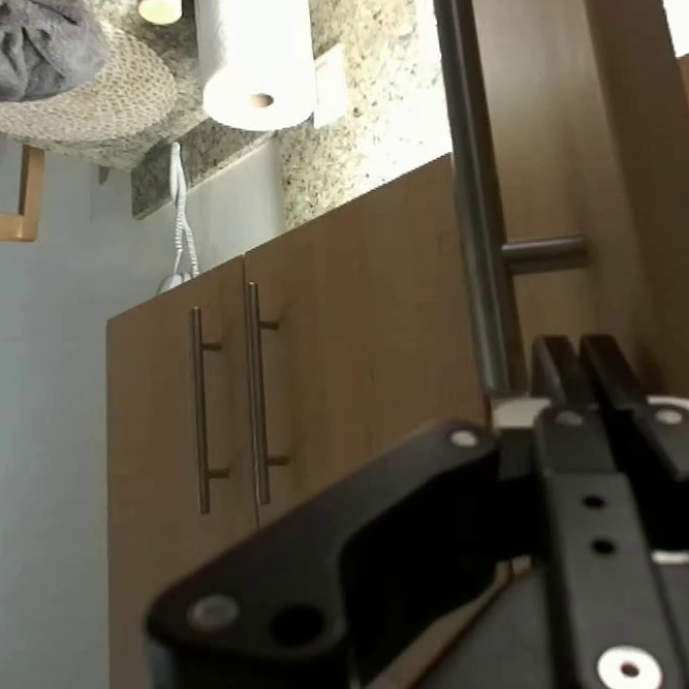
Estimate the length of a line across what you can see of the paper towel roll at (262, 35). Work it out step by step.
True size: about 14.8 cm
Edge pixels: (198, 40), (310, 32)
Size in pixels = sqrt((310 - 198)^2 + (40 - 32)^2) = 112 px
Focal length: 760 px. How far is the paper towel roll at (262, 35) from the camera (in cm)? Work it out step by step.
Distance = focal length * true size / size in pixels = 760 * 14.8 / 112 = 100.4 cm
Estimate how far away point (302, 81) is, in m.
1.04
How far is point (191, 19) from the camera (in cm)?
110.8
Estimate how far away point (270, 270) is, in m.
0.73
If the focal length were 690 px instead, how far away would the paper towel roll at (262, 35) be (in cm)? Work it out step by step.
Distance = focal length * true size / size in pixels = 690 * 14.8 / 112 = 91.2 cm
